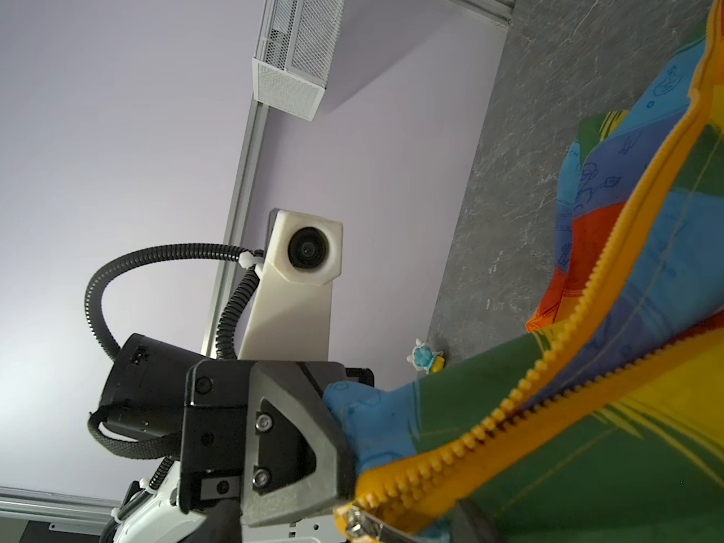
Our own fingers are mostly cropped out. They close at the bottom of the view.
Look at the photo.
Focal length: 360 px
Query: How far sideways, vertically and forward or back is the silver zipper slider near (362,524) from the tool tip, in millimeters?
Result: Right by 6 millimeters; down by 3 millimeters; forward by 1 millimeter.
